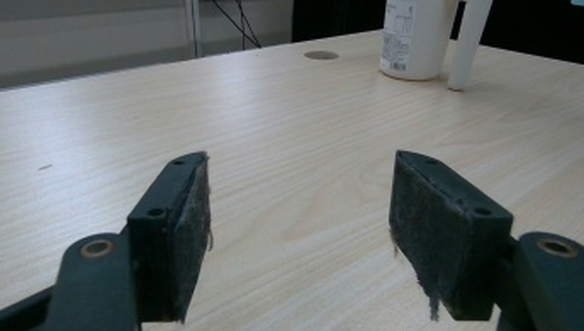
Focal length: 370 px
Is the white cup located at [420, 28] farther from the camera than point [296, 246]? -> yes
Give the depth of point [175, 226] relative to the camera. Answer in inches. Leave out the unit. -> 2.9
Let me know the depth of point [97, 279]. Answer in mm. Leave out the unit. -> 59
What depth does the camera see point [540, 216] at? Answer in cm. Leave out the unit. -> 21.8
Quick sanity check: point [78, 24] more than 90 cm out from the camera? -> yes
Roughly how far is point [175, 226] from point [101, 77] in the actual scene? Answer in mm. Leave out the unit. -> 401
